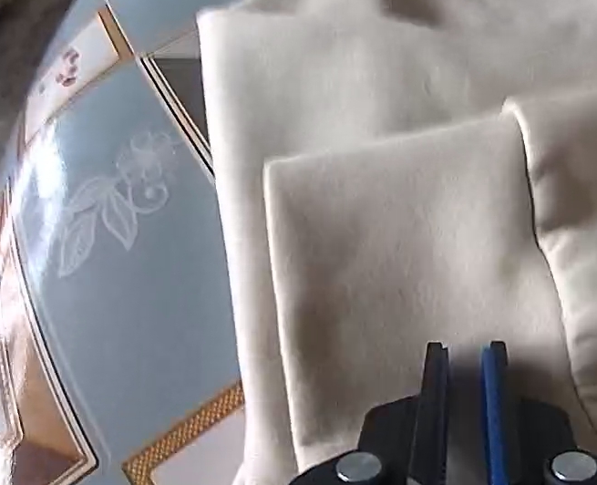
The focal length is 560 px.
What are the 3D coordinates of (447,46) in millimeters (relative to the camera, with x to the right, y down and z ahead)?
(46, -64, 169)

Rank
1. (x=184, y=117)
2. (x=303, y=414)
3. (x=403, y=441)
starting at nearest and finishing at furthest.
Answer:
1. (x=403, y=441)
2. (x=303, y=414)
3. (x=184, y=117)

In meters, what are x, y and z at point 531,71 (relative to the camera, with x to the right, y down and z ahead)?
(0.072, -0.055, 0.160)

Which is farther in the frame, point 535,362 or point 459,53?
point 459,53

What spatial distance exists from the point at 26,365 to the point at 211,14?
13.8cm

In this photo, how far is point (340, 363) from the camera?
11.6cm

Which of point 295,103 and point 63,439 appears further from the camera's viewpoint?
point 295,103

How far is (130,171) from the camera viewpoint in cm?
18.8

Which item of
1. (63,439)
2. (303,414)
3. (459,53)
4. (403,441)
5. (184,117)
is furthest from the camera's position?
(184,117)

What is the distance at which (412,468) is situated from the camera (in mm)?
79

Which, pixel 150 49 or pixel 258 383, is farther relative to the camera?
pixel 150 49

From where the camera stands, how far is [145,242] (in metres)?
0.172

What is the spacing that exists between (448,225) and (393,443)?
58 millimetres

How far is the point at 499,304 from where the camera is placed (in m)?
0.115

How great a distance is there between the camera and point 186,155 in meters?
0.186

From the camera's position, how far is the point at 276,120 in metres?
0.167

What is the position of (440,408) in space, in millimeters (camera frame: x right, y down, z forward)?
(23, 28, 90)

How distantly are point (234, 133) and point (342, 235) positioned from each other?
0.057 meters

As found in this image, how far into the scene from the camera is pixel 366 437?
0.089 metres

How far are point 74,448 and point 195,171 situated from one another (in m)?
0.094

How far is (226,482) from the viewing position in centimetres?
13.2

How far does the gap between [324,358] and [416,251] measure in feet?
0.107

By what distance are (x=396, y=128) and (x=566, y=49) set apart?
70mm
